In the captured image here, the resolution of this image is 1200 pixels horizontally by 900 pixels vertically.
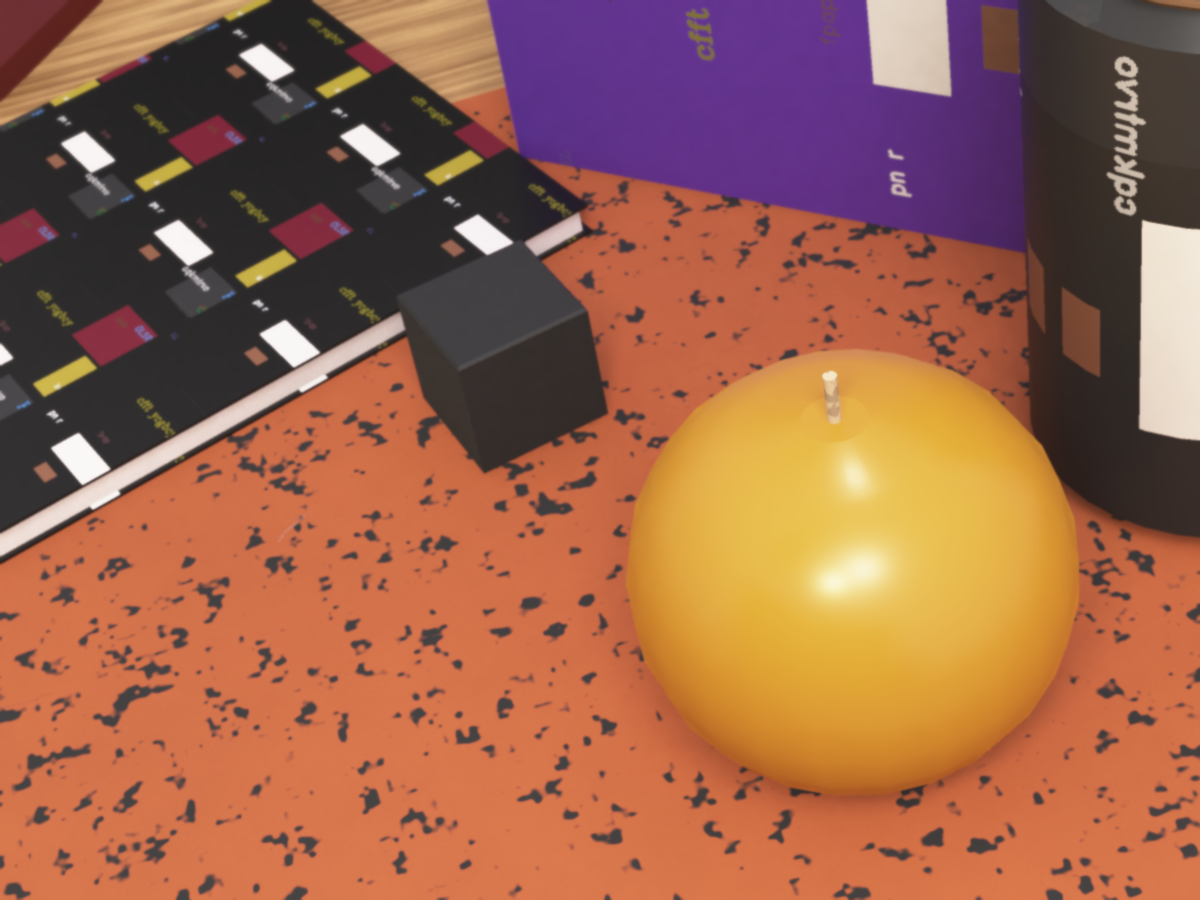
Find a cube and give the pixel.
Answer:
(503,355)

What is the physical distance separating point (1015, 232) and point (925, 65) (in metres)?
0.048

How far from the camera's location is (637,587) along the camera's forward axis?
16.60 inches

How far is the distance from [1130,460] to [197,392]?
21.9 cm

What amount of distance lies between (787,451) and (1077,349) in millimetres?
83

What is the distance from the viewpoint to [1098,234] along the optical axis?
1.414 ft

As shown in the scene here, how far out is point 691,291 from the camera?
1.840ft

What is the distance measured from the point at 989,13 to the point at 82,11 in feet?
1.013

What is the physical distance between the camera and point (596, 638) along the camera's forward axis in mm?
482

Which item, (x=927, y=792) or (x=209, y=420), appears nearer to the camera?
(x=927, y=792)

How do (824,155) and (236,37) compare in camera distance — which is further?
(236,37)

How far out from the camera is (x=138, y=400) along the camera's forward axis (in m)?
0.548

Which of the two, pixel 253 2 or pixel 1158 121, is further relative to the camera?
pixel 253 2

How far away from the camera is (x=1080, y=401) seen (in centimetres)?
46.5

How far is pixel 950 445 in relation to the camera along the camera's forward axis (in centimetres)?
40.3

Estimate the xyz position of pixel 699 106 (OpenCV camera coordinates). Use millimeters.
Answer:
(25, -85, 569)

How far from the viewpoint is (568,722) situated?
1.531ft

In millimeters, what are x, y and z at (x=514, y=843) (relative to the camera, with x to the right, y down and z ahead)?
(-17, 76, 446)
